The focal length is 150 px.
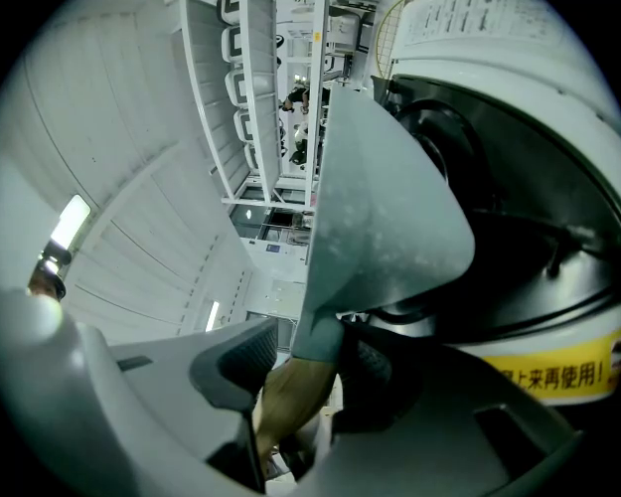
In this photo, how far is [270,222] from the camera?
5.628 meters

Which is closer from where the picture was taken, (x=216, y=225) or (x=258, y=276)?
(x=216, y=225)

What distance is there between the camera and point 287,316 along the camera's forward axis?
13.550ft

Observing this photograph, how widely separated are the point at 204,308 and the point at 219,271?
2.735 feet

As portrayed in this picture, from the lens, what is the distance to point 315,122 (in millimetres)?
866

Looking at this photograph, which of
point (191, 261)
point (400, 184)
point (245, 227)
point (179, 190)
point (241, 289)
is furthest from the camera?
point (245, 227)

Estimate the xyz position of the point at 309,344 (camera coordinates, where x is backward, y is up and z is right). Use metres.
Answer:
(-0.073, -0.051, 0.000)

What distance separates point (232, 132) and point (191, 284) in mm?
2416

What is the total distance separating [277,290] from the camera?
4.396m

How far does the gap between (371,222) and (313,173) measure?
1.327 metres

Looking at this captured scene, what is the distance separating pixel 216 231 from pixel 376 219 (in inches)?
131.20

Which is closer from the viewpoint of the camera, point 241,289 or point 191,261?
point 191,261

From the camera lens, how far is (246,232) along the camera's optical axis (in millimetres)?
5436

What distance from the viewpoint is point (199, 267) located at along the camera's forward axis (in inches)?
93.12

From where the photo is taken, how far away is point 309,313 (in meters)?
0.075

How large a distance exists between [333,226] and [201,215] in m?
2.948

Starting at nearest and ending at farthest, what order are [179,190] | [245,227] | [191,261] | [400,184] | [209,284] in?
[400,184], [179,190], [191,261], [209,284], [245,227]

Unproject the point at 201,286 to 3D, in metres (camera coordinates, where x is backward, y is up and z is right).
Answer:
(-2.322, -0.688, -1.966)

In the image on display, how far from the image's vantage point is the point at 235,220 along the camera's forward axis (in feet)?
18.484

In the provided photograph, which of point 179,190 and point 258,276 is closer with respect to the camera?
point 179,190

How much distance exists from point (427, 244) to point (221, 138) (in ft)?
5.499

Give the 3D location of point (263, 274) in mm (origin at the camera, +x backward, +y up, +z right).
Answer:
(-4604, -832, -1474)

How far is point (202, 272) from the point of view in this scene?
96.39 inches
